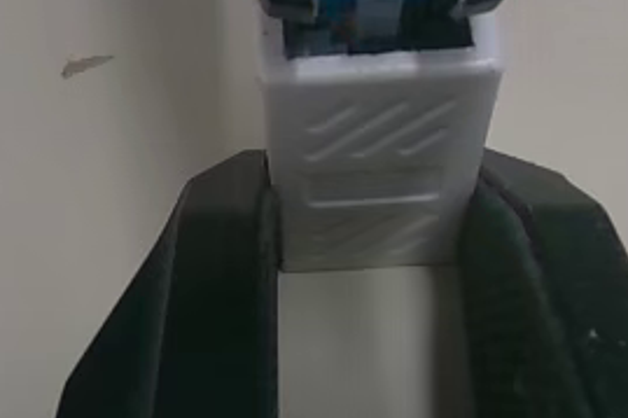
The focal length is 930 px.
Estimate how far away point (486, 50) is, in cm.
7.3
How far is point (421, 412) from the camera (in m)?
0.092
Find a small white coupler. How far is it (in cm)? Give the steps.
Pixel: (381, 148)
Endpoints: (266, 147), (483, 140)
Apparent span = √((483 - 266)² + (147 - 140)²) = 217 px
Actual span ≈ 1.9 cm
Depth = focal length × actual span / apparent span = 930 × 1.9 / 217 = 8.1 cm
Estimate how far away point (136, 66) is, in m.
0.122
